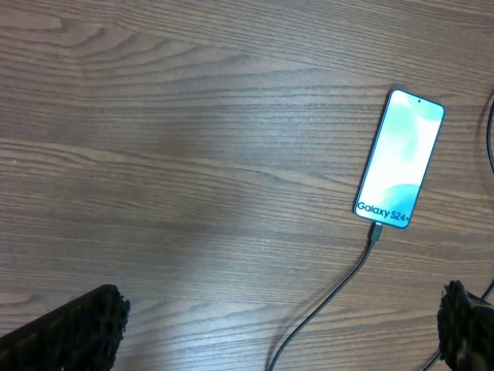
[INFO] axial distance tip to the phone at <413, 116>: 12.8 inches
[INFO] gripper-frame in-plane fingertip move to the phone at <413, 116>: right by 5.9 inches, down by 1.2 inches
